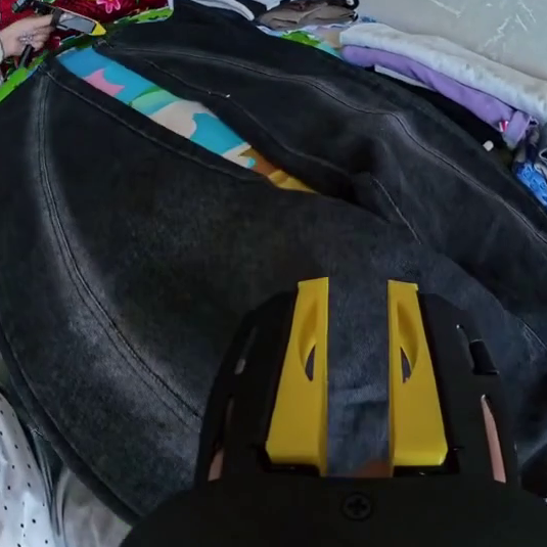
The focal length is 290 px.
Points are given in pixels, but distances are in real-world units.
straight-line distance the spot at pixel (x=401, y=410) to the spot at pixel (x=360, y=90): 51.1 cm
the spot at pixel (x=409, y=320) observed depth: 8.6 cm
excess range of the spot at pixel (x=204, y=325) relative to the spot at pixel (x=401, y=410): 16.6 cm
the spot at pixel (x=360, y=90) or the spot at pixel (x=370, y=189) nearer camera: the spot at pixel (x=370, y=189)
